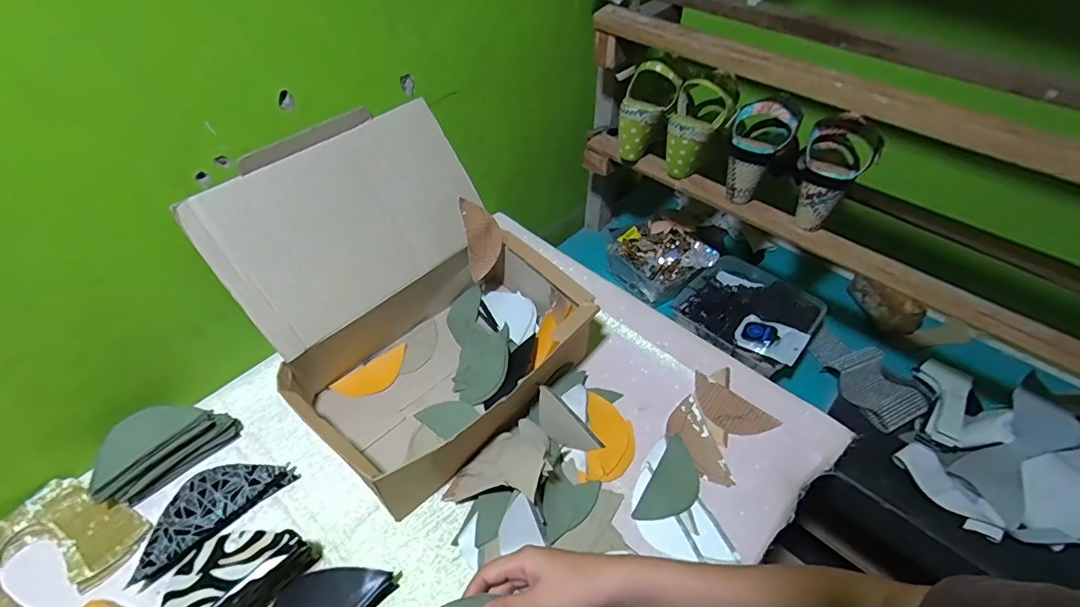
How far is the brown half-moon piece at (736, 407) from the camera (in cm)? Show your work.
Edge pixels: (696, 371), (778, 426)
True size ≈ 12.4 cm
Size in the image = √((778 - 696)² + (426 - 371)²) = 99 px
Focal length ≈ 500 px
Depth = focal length · true size / size in the image = 500 · 12.4 / 99 = 62.6 cm
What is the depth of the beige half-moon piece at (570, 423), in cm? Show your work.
Edge pixels: (540, 387), (600, 448)
True size ≈ 10.2 cm
Size in the image = √((600 - 540)² + (448 - 387)²) = 86 px
Depth = focal length · true size / size in the image = 500 · 10.2 / 86 = 59.3 cm
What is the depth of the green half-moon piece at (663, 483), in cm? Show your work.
Edge pixels: (677, 434), (638, 520)
True size ≈ 10.8 cm
Size in the image = √((677 - 638)² + (520 - 434)²) = 94 px
Depth = focal length · true size / size in the image = 500 · 10.8 / 94 = 57.4 cm
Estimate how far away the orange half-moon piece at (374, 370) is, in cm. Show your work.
Edge pixels: (329, 389), (406, 345)
True size ≈ 11.6 cm
Size in the image = √((406 - 329)² + (389 - 345)²) = 89 px
Depth = focal length · true size / size in the image = 500 · 11.6 / 89 = 65.2 cm
